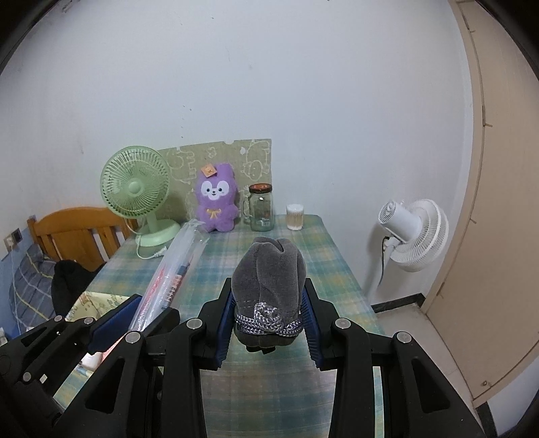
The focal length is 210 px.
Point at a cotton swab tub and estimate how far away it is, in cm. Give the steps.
Pixel: (295, 217)
Edges: (294, 204), (294, 230)
Span in pixels = 230 - 204 = 26 px
Physical span ≈ 8.6 cm
Distance = focal length * physical span / span in pixels = 210 * 8.6 / 26 = 69.5 cm
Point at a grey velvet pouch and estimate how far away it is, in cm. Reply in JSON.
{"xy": [270, 273], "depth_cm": 9.0}
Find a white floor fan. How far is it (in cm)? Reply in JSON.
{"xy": [414, 232], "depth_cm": 61.1}
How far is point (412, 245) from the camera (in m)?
0.615
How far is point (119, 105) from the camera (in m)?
0.516
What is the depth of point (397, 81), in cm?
53.0
